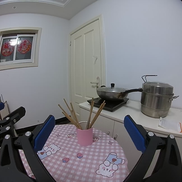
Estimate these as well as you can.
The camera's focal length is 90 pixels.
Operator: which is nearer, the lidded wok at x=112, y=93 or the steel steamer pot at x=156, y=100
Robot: the steel steamer pot
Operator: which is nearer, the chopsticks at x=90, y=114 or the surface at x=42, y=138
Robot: the surface at x=42, y=138
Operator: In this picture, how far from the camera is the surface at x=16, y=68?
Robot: 109.5 centimeters
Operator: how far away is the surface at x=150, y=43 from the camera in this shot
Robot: 65.7 centimeters
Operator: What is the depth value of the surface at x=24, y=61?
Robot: 123.4 centimeters
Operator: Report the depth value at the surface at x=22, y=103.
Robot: 124.8 centimeters
